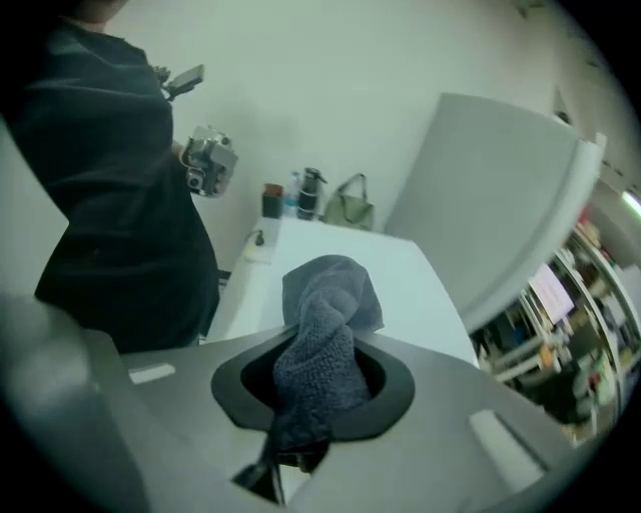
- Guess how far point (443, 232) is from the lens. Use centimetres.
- about 41.5 centimetres
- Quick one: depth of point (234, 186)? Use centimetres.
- about 69.0 centimetres
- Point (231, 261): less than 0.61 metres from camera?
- no
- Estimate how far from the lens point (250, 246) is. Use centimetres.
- about 55.5 centimetres
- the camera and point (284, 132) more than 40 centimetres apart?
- yes
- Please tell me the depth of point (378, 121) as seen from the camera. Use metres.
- about 0.507 metres
